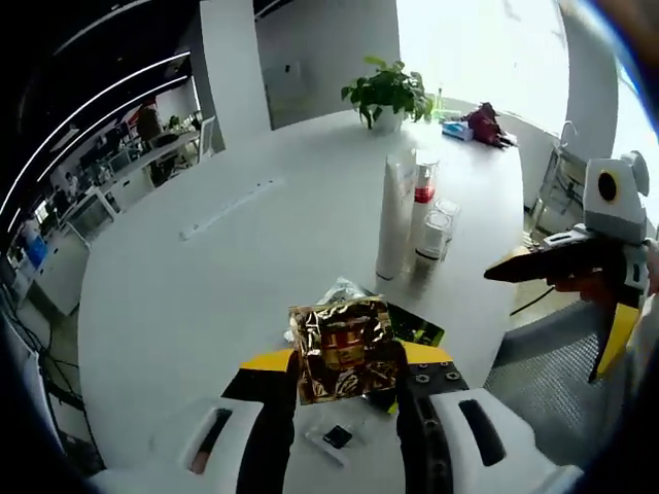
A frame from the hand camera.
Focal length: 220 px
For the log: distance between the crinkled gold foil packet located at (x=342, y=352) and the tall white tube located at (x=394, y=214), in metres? ~0.131 metres
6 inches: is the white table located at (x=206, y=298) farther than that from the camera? Yes
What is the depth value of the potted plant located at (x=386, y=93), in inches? 27.2 inches, roughly.
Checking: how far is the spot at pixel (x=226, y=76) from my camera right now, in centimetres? About 178.1 centimetres from the camera.
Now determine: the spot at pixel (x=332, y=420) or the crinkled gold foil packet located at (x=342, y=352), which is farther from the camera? The spot at pixel (x=332, y=420) sits farther back.
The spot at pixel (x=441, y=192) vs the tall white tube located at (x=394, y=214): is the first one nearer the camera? No
